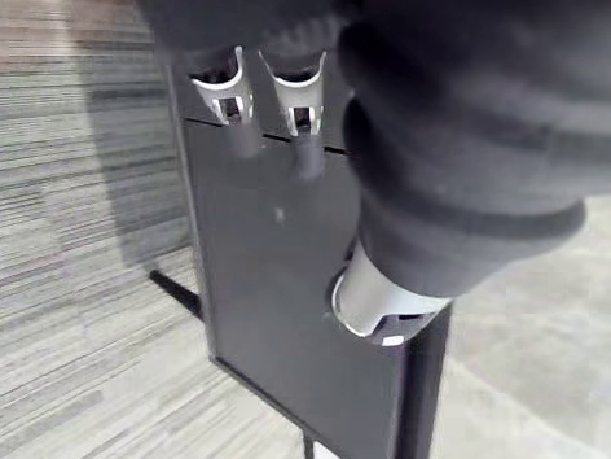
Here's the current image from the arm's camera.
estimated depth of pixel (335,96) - 301 millimetres
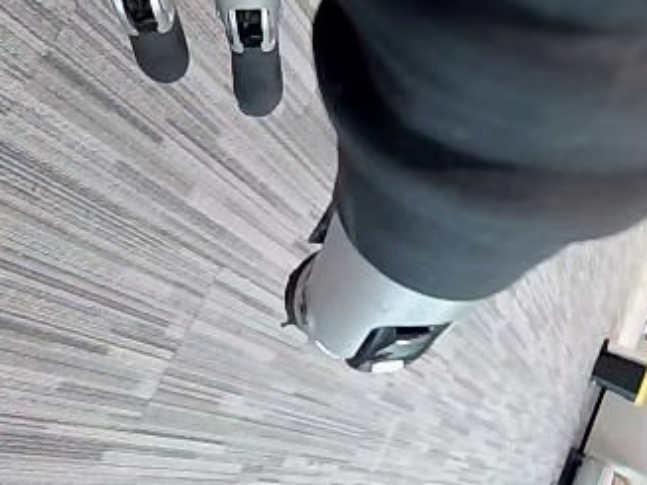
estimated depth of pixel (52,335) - 852 millimetres
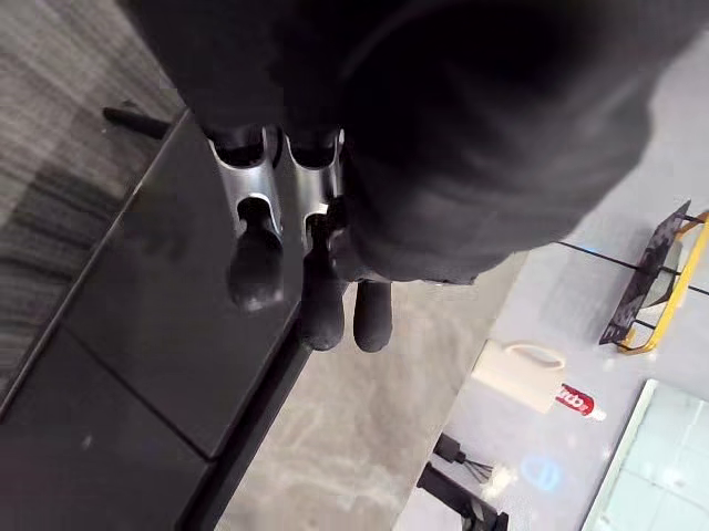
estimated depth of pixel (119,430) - 372 millimetres
